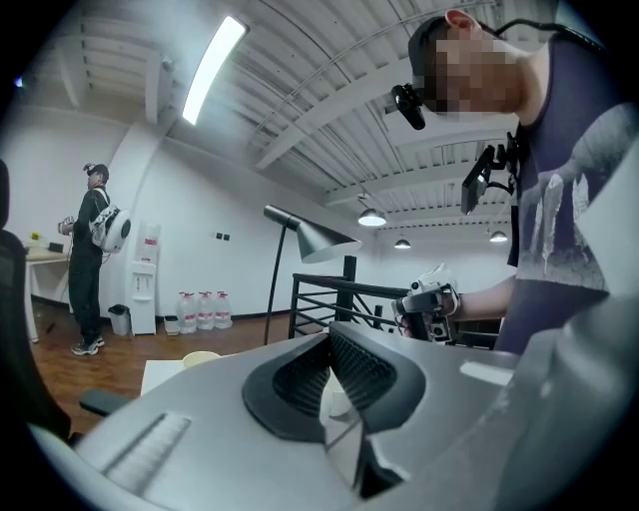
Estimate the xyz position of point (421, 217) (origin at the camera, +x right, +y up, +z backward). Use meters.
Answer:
(2.556, 0.926, -3.457)

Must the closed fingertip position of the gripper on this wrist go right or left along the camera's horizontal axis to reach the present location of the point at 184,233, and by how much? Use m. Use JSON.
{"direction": "left", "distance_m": 1.896}

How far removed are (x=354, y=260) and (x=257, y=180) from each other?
7.088 ft

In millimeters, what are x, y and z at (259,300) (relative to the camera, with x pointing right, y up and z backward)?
(-1096, -829, -2417)

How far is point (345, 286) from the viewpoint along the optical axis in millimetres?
1140

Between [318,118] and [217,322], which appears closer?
[318,118]

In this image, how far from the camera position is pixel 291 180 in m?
2.817

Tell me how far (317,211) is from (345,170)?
1.356 meters

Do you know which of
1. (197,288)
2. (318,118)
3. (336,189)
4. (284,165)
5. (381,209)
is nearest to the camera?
(318,118)

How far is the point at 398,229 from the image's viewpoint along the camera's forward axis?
4.910m

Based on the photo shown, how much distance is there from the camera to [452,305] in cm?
22.1

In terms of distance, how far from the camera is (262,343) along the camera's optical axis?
1.684 m

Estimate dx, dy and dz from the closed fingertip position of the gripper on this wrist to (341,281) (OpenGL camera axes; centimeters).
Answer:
(14.4, -18.0, -107.7)

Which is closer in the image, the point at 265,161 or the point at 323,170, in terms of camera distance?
the point at 265,161

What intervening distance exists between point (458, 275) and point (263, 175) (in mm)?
5442

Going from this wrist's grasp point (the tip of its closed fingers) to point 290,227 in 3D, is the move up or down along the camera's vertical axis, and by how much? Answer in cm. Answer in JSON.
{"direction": "up", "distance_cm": 12.3}

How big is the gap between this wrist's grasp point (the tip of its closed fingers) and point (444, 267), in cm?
29.1

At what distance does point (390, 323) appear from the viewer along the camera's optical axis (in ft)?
2.893

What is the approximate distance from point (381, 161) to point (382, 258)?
3.591 meters

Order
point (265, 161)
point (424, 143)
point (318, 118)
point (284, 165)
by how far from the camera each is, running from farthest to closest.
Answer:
point (284, 165)
point (265, 161)
point (318, 118)
point (424, 143)

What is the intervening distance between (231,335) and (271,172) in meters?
2.735

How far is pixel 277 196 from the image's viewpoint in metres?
2.661

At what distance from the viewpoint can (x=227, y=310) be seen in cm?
190.7

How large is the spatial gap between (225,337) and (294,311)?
3.517 ft

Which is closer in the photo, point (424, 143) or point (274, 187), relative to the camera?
point (424, 143)

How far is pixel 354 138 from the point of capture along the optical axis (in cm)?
180.5

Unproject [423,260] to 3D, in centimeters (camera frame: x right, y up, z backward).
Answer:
(313.9, -25.7, -420.3)
